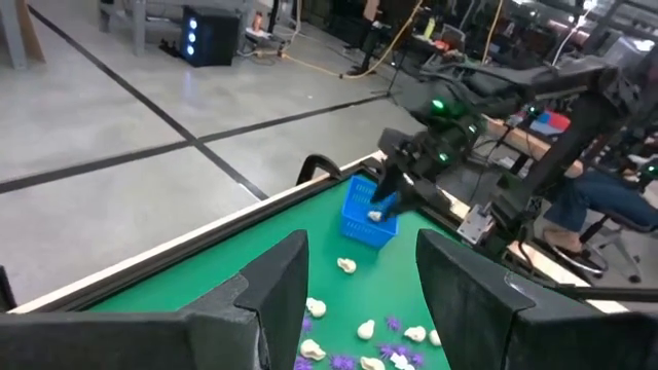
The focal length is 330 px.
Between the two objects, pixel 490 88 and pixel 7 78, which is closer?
pixel 490 88

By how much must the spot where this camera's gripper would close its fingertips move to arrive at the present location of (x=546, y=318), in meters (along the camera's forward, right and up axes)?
(-0.055, 0.025, -0.002)

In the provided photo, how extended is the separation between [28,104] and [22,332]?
2.64 metres

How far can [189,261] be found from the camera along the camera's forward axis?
0.50 metres

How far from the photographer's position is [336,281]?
0.57m

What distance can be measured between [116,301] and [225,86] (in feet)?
9.69

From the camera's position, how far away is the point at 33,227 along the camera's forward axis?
1.33 m

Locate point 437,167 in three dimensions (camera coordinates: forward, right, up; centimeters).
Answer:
(49.9, 15.7, 3.2)

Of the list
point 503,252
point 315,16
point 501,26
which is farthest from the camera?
point 315,16

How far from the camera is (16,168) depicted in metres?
1.54

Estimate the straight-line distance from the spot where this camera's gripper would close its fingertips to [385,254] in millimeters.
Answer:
576

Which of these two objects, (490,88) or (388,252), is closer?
(490,88)

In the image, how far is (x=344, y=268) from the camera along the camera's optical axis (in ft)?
1.95

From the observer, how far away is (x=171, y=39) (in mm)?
3309

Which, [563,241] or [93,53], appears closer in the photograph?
[563,241]

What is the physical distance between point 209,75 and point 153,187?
1.78 m

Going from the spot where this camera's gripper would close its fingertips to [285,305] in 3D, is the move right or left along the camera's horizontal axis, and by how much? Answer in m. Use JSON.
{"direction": "left", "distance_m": 0.021}

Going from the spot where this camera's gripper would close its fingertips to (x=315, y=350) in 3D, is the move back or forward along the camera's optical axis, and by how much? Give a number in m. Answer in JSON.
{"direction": "forward", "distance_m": 0.337}

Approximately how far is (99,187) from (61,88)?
42.29 inches

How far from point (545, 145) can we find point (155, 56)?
3242mm

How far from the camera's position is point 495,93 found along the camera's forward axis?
0.49m

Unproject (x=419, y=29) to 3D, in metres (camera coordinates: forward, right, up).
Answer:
(3.678, 0.973, 1.767)

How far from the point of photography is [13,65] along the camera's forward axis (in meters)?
2.19

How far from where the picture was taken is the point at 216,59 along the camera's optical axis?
333.5cm

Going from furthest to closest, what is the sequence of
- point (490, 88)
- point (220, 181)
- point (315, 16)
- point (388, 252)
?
point (315, 16)
point (220, 181)
point (388, 252)
point (490, 88)

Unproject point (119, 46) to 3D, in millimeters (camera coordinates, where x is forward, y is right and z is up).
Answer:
(2973, -1924, 1279)

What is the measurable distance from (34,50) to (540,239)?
3.73m
